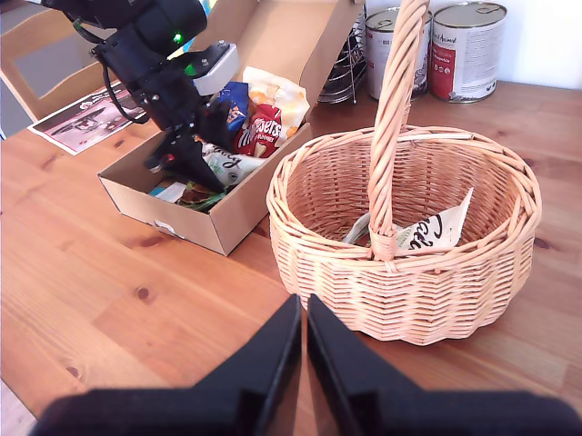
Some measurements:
Q1. Please report how much more distance separates the camera from point [252, 194] than from point [489, 413].
A1. 443 mm more distance.

Q2. What distance is there between point [200, 267] and point [432, 323]?
A2. Best guess: 267 mm.

Q3. Which is at less depth: point [432, 323] or point [36, 299]?
A3. It's point [432, 323].

Q4. From the viewpoint of this shot, is point [489, 310] under 160 mm away?
A4. No.

Q5. Camera distance of point [142, 161]?
A5. 586 mm.

Q6. What's the depth of point [200, 267] in this frame?
A6. 475 mm.

Q7. Find the real distance, not the image one, between point [489, 413] and point [36, 299].
A7. Close to 540 mm.

